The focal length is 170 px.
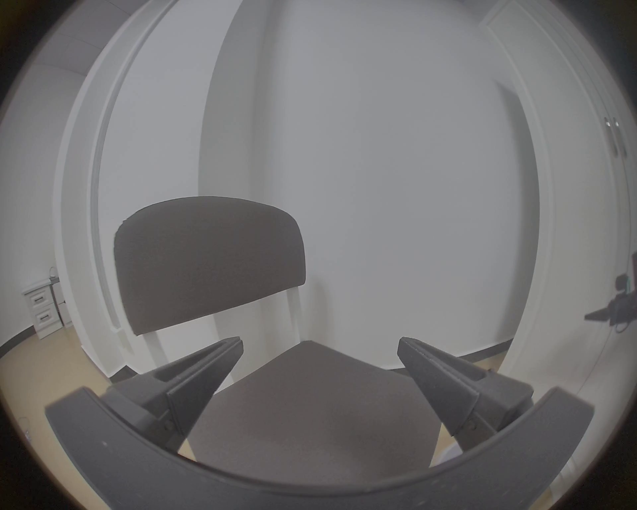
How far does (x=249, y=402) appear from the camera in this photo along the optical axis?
242 millimetres

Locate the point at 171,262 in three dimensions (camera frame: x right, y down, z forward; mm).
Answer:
(-218, 10, 207)

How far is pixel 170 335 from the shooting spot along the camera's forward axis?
0.396 metres

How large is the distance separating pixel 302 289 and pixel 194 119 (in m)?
0.612

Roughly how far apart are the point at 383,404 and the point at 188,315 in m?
0.366

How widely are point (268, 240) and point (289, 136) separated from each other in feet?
1.430

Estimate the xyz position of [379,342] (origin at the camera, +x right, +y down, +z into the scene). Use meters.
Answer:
(0.259, 0.372, 0.659)

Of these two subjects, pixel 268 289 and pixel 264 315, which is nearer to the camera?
pixel 268 289

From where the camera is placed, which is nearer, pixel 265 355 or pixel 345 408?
pixel 345 408

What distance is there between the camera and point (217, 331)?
14.57 inches

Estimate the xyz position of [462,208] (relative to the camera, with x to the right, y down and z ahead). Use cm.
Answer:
(57.2, -18.5, 53.8)

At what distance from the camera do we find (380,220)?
57.2 cm

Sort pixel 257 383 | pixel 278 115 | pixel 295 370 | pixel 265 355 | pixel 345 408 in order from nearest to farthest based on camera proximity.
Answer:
pixel 345 408, pixel 257 383, pixel 295 370, pixel 278 115, pixel 265 355

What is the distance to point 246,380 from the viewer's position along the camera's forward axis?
0.296 metres

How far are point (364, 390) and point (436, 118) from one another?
36.05 inches

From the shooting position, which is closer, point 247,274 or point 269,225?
point 247,274

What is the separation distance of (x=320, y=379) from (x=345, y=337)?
1.235 feet

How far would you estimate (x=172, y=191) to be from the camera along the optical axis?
1.016 feet

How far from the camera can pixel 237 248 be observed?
29.7 cm

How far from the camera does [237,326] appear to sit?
0.467 meters

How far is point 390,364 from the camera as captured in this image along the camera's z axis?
67.8cm

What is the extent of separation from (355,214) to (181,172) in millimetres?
517

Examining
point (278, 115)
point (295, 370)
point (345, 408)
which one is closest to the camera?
point (345, 408)
